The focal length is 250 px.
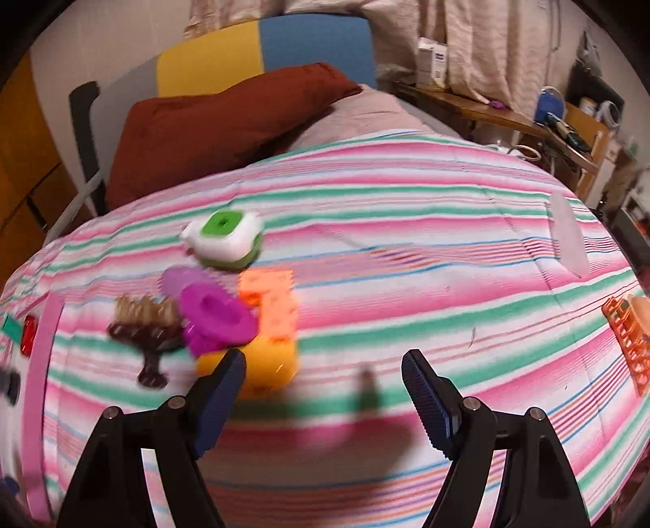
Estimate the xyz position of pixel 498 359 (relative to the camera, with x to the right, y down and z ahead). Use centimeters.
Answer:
(13.1, 5.7, 14.7)

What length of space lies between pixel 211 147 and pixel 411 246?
384 millimetres

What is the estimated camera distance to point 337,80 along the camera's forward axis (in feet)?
1.238

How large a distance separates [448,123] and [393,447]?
0.930 m

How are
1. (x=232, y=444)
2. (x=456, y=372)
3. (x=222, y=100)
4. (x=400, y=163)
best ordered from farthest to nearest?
(x=222, y=100) > (x=400, y=163) > (x=456, y=372) > (x=232, y=444)

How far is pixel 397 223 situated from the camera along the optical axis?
24.0 centimetres

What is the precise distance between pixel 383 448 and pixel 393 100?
26.28 inches

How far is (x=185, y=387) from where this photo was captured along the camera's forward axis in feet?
0.491

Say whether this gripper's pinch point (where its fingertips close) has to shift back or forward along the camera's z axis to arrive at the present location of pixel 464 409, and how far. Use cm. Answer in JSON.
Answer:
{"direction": "back", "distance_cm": 6.1}

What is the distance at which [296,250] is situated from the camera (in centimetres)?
22.6

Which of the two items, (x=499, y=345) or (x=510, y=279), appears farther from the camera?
(x=510, y=279)

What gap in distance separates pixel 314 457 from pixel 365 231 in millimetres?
196

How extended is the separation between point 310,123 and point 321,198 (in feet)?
1.023

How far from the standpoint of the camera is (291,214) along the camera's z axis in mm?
257

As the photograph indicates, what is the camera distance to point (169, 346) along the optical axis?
0.501 ft

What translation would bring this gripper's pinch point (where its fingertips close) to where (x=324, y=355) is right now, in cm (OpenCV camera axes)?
(0.0, 1.2, 3.6)

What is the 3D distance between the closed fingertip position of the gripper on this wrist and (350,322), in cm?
5.4

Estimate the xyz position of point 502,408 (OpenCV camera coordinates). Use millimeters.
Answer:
(124, 87, 125)

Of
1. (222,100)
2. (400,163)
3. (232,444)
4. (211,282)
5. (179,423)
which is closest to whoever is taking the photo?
(179,423)

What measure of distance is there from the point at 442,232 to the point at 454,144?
0.253 m

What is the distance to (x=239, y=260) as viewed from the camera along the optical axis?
19.7 centimetres

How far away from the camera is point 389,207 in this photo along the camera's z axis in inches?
10.12

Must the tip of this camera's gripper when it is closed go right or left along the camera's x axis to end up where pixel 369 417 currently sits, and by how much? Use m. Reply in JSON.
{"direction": "right", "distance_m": 0.027}

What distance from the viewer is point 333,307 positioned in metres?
0.188

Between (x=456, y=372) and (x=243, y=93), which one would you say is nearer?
(x=456, y=372)

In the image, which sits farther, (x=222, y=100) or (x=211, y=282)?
(x=222, y=100)

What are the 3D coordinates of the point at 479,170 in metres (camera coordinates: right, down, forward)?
(0.249, -0.181, 0.311)
